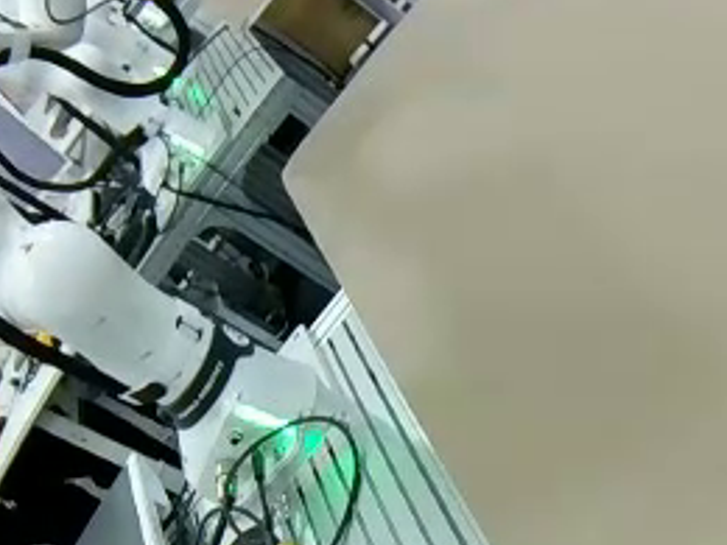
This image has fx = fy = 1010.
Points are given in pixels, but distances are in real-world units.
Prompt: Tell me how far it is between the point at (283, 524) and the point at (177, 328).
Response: 246 mm

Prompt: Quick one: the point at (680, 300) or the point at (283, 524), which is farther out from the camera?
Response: the point at (283, 524)

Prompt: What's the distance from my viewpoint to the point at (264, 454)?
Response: 1144 mm

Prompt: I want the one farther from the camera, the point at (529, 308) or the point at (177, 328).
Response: the point at (177, 328)

